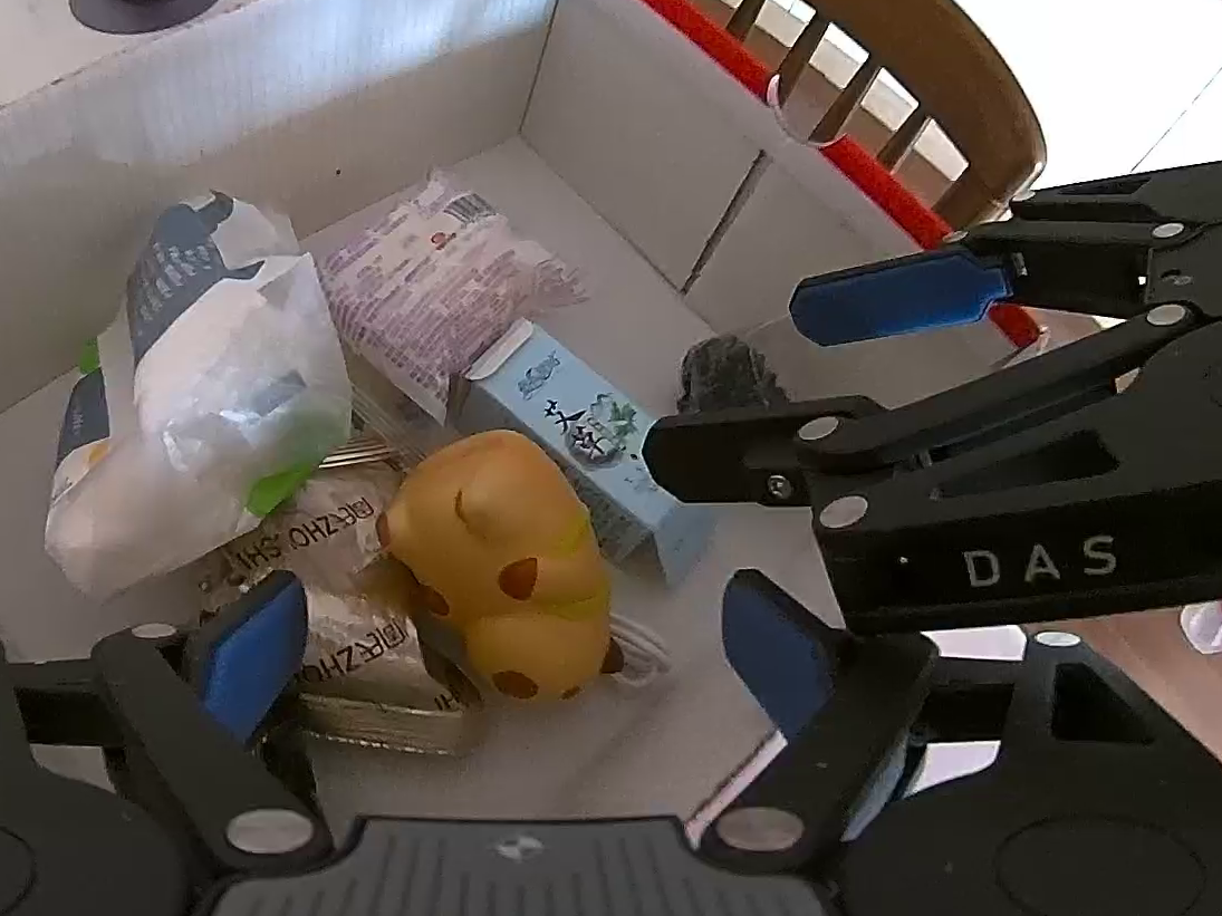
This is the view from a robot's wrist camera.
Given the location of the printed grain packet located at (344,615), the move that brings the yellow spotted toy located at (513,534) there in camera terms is 0.04 meters to the left, 0.02 meters down and 0.00 meters forward.
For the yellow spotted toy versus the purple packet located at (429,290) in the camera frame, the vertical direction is down.
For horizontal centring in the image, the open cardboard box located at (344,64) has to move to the right.
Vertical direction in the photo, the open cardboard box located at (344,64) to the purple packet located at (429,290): down.
